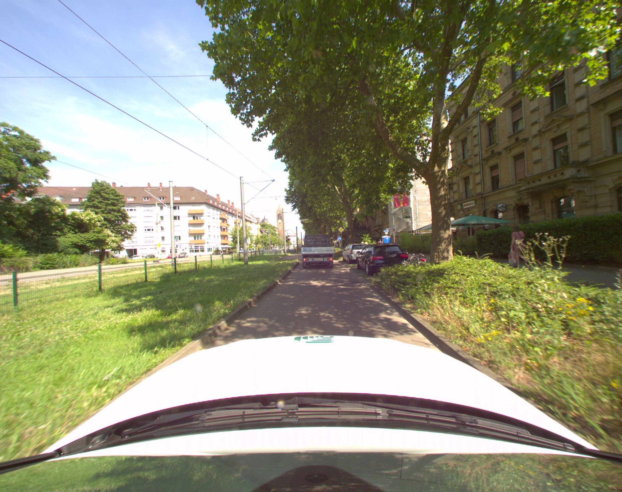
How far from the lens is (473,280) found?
5487mm

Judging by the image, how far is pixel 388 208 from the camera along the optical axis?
41871 mm

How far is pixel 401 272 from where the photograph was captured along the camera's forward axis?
728 centimetres

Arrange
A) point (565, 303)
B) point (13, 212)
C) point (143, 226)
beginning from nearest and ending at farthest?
point (565, 303)
point (13, 212)
point (143, 226)

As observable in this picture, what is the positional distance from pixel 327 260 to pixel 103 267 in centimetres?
1096

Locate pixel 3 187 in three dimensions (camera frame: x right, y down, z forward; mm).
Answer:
(-37060, -6928, 29638)

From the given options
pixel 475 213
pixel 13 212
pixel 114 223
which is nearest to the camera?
pixel 475 213

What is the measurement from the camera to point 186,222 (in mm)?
70650

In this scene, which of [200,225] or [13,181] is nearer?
[13,181]

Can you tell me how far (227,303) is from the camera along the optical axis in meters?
6.34

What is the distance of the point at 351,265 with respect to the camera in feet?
58.0

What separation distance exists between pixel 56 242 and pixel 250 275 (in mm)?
38752

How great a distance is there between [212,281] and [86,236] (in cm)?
3851

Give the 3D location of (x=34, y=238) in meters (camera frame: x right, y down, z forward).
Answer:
(-41.48, -1.09, 36.96)

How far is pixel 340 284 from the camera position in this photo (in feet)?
32.0

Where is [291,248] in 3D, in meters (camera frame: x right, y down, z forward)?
(-4.49, 0.56, 57.13)

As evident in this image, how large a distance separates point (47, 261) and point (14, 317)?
106 feet

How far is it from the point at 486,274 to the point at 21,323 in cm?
1060

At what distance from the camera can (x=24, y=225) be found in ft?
116

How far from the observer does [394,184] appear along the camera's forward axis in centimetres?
1088

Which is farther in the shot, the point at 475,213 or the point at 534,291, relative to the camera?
the point at 475,213

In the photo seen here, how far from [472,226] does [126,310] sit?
25.6 metres

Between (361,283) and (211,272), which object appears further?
(211,272)
